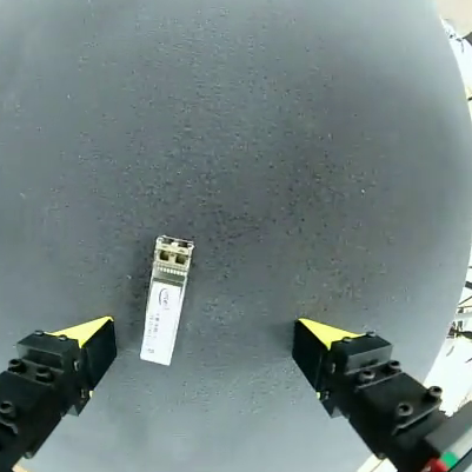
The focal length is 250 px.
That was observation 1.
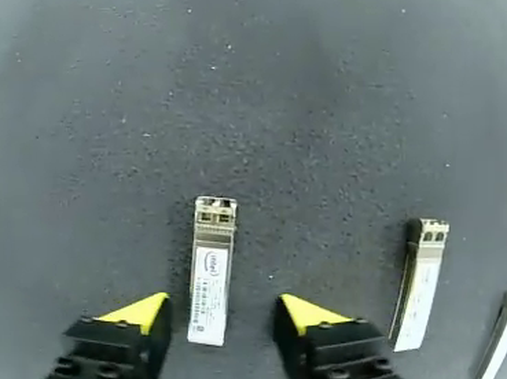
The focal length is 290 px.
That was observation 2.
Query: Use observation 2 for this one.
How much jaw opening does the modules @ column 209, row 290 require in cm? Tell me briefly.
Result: 1.4 centimetres, roughly.
